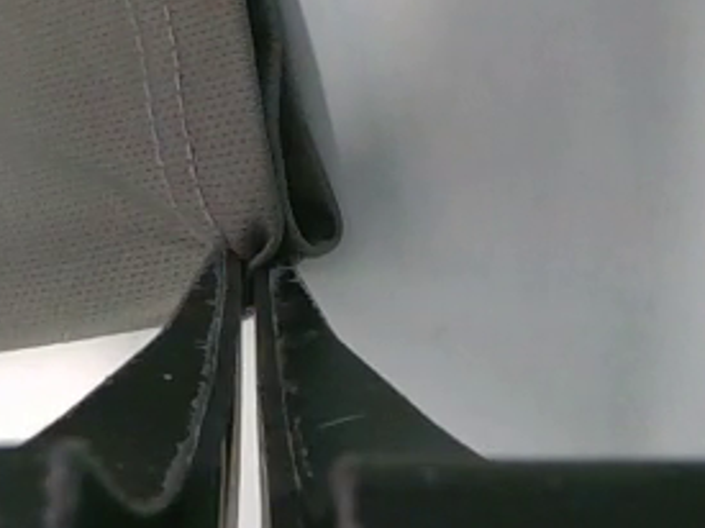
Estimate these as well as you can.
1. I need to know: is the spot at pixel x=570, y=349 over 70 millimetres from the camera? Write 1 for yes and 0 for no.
1
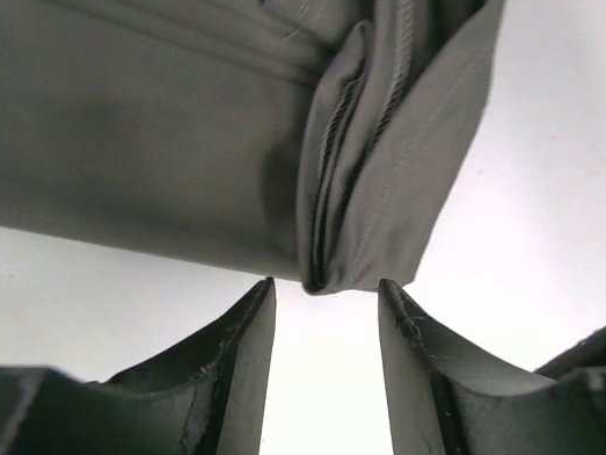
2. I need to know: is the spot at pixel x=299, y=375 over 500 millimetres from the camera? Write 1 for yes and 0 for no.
0
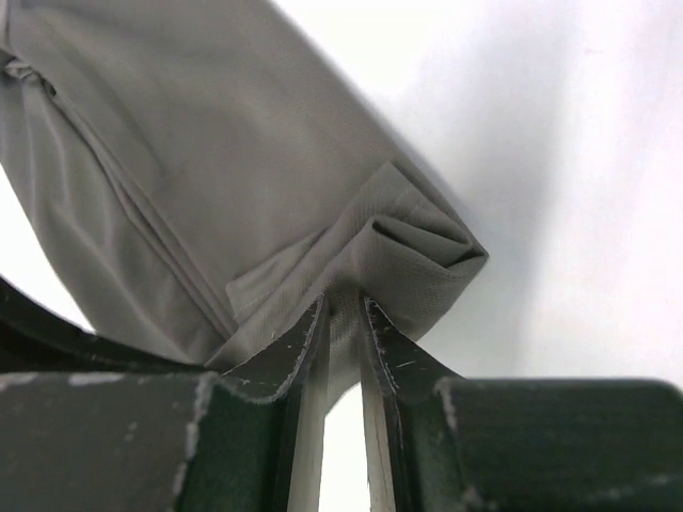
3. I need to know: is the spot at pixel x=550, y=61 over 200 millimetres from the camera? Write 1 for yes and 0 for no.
0
